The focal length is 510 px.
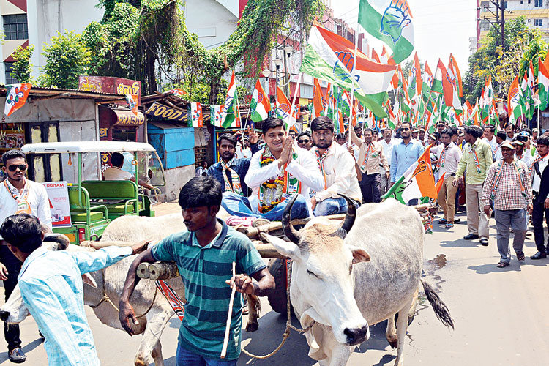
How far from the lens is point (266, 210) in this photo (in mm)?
4805

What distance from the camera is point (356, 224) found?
4.58 meters

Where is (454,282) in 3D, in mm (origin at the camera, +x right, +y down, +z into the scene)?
(2613, 1437, 7367)

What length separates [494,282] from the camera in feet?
24.0

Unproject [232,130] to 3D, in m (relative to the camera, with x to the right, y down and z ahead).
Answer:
(-1.86, -2.32, 22.52)

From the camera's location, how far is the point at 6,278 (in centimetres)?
431

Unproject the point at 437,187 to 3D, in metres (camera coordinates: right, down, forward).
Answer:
(2.34, 0.06, 7.31)

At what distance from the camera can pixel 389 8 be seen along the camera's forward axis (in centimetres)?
774

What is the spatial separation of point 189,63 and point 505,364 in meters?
20.7

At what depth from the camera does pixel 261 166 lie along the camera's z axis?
15.5 ft

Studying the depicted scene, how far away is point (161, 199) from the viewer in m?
17.0

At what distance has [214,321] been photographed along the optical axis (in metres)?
2.94

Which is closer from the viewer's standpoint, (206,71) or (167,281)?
(167,281)

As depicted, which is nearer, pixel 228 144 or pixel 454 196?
pixel 228 144

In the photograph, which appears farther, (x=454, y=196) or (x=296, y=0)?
(x=296, y=0)

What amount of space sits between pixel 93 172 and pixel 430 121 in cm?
1432

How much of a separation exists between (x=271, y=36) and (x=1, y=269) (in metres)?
23.3

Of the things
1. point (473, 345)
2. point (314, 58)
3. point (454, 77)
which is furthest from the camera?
point (454, 77)

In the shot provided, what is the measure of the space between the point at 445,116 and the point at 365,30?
17.3 m

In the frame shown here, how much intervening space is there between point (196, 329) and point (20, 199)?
3.55 metres

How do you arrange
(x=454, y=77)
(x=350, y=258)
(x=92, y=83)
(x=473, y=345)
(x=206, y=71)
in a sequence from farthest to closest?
(x=206, y=71)
(x=454, y=77)
(x=92, y=83)
(x=473, y=345)
(x=350, y=258)

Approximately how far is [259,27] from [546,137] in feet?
62.1

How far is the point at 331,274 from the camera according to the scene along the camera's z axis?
309cm
